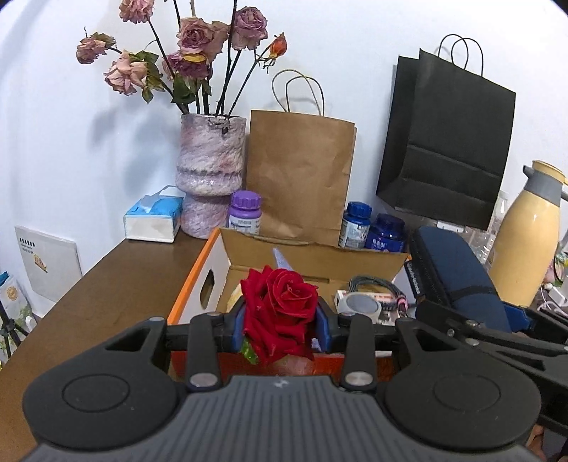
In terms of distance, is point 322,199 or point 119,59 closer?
point 119,59

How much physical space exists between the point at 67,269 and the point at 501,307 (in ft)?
3.50

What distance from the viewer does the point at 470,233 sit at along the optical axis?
23.06 inches

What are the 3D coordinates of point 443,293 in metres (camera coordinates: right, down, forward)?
(0.098, 0.034, 0.137)

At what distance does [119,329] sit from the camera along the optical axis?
0.26 metres

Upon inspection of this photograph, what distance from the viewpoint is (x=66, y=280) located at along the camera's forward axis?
0.72m

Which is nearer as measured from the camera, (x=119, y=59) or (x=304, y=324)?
(x=304, y=324)

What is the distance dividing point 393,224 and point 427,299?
0.42m

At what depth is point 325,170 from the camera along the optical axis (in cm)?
48.0

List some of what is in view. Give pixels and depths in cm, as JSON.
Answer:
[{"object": "brown table", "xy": [107, 284], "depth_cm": 32.8}, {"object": "black bag", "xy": [450, 142], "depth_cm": 40.8}, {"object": "navy case", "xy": [450, 270], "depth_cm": 14.5}, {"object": "open cardboard box", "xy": [213, 263], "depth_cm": 34.6}, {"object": "tissue box", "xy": [154, 217], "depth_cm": 44.6}, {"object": "brown paper bag", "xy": [298, 174], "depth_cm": 48.6}]

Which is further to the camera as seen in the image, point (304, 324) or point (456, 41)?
point (456, 41)

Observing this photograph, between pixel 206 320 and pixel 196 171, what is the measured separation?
1.279 ft

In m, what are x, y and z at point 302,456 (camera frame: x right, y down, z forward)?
(0.004, 0.039, 0.035)

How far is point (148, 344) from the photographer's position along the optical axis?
7.3cm

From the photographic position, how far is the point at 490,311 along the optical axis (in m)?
0.12

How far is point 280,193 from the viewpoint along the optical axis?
1.660 feet

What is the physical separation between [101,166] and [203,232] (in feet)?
1.24

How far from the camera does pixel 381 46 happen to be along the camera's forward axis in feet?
1.40
